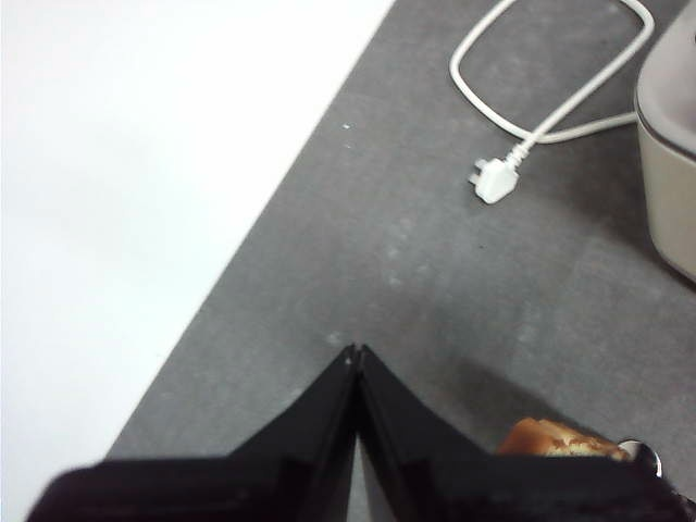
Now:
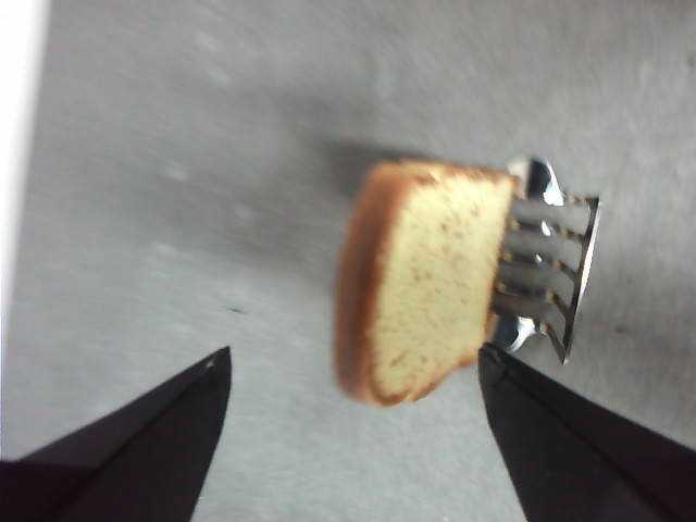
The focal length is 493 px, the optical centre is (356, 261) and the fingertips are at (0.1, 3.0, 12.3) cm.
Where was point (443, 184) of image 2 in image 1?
[569, 449]
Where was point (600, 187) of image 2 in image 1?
out of view
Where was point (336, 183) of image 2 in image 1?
[461, 395]
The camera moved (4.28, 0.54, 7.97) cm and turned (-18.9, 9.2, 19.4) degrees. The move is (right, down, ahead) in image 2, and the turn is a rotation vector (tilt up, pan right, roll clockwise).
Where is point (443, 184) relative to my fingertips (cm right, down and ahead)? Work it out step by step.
In image 1: (569, 449)
Lens distortion: small
Without the rotation = (569, 449) rotated by (18.9, -9.2, -19.4) degrees = (493, 216)
Disparity in x = 493 − 443 = 50 px
Pixels from centre = 493 − 356 = 137 px
Depth = (focal length × move right − pixels from centre × move ahead) ÷ disparity = (493 × 4.28 − 137 × 7.97) ÷ 50 = (2110.04 − 1091.89) ÷ 50 = 1018.15 ÷ 50 = 20.4 cm
Right of the camera = (x − centre x) × depth ÷ focal length = (443 − 356) × 20.4 ÷ 493 = 3.6 cm
Down from the camera = (y − centre y) × depth ÷ focal length = (184 − 261) × 20.4 ÷ 493 = -3.2 cm
Offset = (right, down, depth) − fingertips = (3.6, -3.2, 20.4) − (0.1, 3.0, 12.3) = (3.5, -6.2, 8.1) cm
Between the fingers? no
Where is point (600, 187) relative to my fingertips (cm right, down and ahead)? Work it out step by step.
In image 1: out of view, so can't triangulate
Depth ≈ 27.8 cm
Right of the camera = (x − centre x) × depth ÷ focal length = (600 − 356) × 27.8 ÷ 493 = 13.8 cm
Down from the camera = (y − centre y) × depth ÷ focal length = (187 − 261) × 27.8 ÷ 493 = -4.2 cm
Offset = (right, down, depth) − fingertips = (13.8, -4.2, 27.8) − (0.1, 3.0, 12.3) = (13.7, -7.2, 15.5) cm
Between the fingers? no
